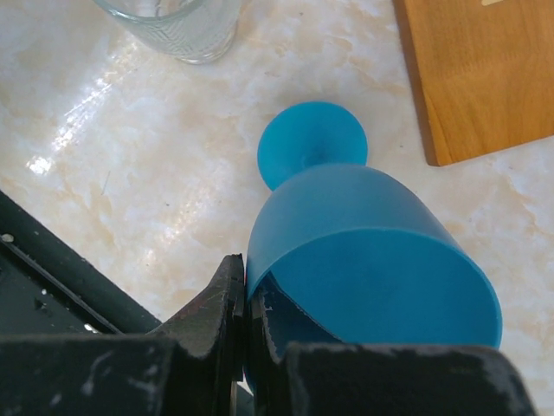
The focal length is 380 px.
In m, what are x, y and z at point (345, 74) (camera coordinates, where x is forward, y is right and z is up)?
(0.268, 0.048, 0.094)

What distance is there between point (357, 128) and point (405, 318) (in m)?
0.140

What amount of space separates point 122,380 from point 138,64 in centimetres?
27.3

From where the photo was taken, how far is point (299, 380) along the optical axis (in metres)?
0.031

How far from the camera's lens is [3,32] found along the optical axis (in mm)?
254

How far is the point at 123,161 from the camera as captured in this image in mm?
273

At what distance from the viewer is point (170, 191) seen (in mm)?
278

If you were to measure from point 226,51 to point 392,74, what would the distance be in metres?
0.119

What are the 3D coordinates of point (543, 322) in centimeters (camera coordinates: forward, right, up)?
(30.7, 21.2, -9.2)

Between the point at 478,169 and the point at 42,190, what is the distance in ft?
1.074

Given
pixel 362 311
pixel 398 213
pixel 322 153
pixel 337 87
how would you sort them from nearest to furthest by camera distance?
pixel 398 213, pixel 362 311, pixel 322 153, pixel 337 87

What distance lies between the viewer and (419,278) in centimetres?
14.0

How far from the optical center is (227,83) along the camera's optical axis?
26.6 cm

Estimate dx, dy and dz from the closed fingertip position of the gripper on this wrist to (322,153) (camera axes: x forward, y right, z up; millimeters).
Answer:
(99, 42, 57)

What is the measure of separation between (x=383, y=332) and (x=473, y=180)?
0.622ft

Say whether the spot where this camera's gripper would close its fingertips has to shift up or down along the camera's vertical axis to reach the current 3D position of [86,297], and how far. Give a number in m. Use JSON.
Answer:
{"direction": "down", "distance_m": 0.051}

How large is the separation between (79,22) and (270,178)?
17.5 cm

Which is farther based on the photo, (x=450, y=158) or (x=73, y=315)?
(x=73, y=315)

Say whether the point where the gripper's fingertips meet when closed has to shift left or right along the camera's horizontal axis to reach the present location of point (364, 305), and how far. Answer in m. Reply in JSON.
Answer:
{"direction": "right", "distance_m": 0.047}

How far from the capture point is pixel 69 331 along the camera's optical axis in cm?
29.3

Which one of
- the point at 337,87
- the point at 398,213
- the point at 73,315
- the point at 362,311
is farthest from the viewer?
the point at 73,315

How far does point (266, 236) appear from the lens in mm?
116

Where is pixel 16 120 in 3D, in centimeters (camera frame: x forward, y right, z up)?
(26.5, -19.3, 6.5)

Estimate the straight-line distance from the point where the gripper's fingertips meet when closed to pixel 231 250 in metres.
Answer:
0.142

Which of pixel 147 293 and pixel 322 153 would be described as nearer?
pixel 322 153

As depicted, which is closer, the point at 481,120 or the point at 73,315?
the point at 481,120

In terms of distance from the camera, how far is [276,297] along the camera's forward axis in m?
0.098
